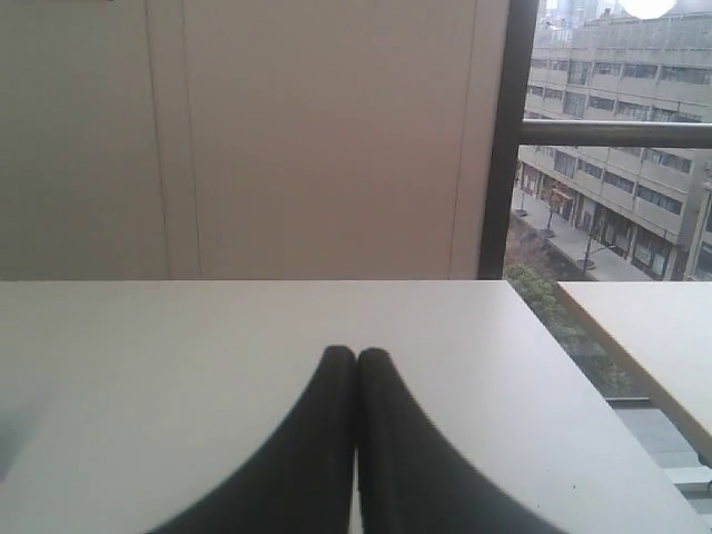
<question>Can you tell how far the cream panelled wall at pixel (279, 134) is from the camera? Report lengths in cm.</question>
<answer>80.1 centimeters from the camera.</answer>
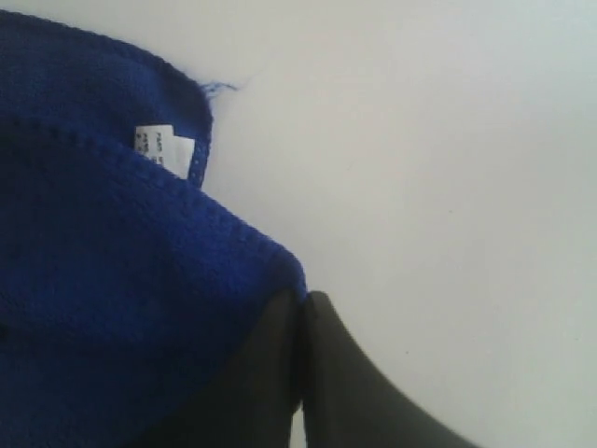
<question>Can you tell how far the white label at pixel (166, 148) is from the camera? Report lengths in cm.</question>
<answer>16.4 centimeters from the camera.</answer>
